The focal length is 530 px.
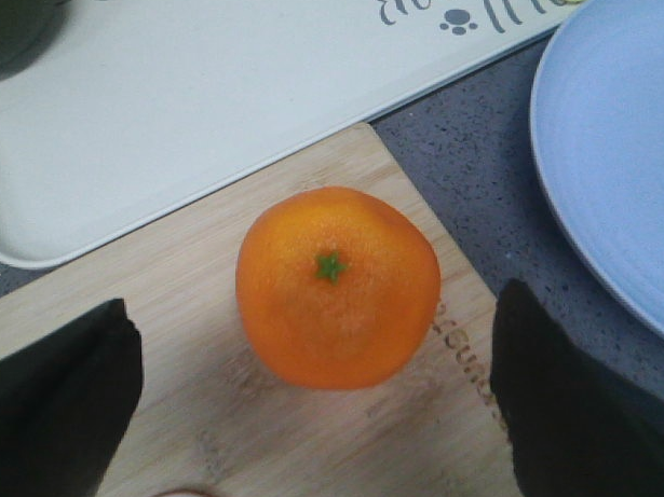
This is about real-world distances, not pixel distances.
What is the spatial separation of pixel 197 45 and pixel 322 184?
12.0 centimetres

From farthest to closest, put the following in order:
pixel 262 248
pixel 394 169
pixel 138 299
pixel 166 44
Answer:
pixel 166 44 → pixel 394 169 → pixel 138 299 → pixel 262 248

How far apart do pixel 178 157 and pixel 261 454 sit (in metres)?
0.148

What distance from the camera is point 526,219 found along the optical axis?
25.4cm

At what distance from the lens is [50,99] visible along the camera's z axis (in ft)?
0.925

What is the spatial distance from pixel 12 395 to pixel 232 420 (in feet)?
0.491

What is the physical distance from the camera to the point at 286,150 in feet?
0.850

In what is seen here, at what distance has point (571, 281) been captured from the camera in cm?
24.2

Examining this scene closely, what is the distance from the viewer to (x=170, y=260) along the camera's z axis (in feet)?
0.767

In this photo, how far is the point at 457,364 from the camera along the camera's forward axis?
21.7cm

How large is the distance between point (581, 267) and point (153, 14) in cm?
26.9

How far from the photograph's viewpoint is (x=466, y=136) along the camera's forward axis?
0.271 meters

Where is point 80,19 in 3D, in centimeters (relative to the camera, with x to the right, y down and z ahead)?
(-14.6, -13.3, 30.4)

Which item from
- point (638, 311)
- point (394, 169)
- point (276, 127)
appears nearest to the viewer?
point (638, 311)

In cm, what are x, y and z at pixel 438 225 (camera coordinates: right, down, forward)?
(4.8, -1.0, 23.8)

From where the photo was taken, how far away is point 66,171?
26.5cm

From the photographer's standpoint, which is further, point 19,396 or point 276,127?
point 276,127

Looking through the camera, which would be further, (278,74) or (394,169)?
(278,74)

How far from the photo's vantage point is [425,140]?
26.9cm

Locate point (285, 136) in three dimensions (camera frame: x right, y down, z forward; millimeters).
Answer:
(-24, -58, 270)

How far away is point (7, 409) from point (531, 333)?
8.0 cm

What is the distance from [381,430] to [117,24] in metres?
0.263

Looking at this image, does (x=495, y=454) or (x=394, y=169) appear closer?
(x=495, y=454)
